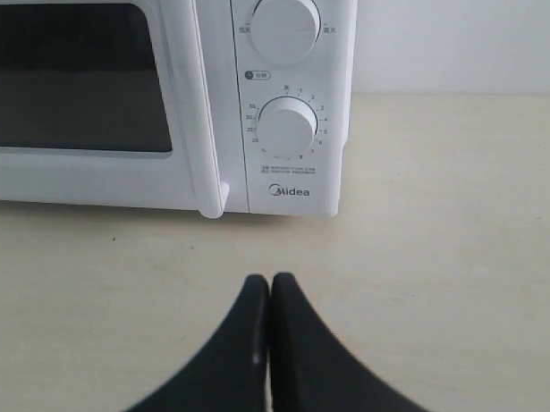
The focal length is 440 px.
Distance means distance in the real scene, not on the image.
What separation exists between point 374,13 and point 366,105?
0.400 ft

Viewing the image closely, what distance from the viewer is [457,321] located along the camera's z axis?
12.81 inches

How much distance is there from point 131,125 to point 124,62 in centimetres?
5.2

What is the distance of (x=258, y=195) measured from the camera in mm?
394

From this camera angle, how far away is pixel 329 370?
7.4 centimetres

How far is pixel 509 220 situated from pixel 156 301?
32.2 centimetres

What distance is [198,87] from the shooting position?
0.991 ft

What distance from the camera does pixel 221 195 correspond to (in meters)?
0.369

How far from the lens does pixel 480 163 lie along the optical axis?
494 millimetres

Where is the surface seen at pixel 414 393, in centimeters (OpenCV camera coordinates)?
(8.7, 11.7, 28.4)

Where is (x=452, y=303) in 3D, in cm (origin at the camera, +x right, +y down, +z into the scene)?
(13.3, 7.3, 33.9)

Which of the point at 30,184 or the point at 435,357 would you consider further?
the point at 30,184

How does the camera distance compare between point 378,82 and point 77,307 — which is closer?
point 77,307

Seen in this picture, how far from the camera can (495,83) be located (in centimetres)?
63.0

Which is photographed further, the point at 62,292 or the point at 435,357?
the point at 62,292

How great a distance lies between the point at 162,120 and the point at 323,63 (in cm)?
12.9

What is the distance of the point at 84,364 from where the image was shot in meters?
0.310

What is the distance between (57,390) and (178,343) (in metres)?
0.080

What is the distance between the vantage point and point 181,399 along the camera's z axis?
0.209ft

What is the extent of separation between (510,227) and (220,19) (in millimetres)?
309

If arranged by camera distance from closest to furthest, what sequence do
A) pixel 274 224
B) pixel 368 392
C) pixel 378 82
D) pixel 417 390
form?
pixel 368 392 < pixel 417 390 < pixel 274 224 < pixel 378 82

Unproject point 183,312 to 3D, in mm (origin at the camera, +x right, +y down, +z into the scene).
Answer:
(-70, 81, 342)

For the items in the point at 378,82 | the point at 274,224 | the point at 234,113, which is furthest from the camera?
the point at 378,82
